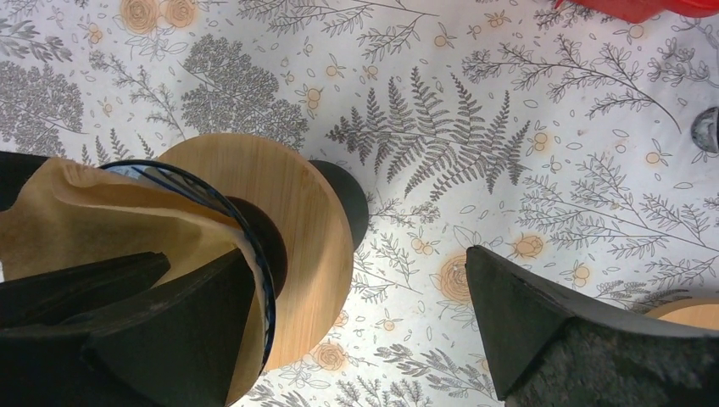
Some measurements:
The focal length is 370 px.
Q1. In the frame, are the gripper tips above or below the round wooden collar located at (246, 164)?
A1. Below.

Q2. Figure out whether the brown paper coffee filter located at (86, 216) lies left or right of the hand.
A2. Left.

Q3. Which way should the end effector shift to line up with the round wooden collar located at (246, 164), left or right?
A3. Left.

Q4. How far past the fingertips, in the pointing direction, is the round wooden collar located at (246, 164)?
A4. Approx. 4.1 cm.

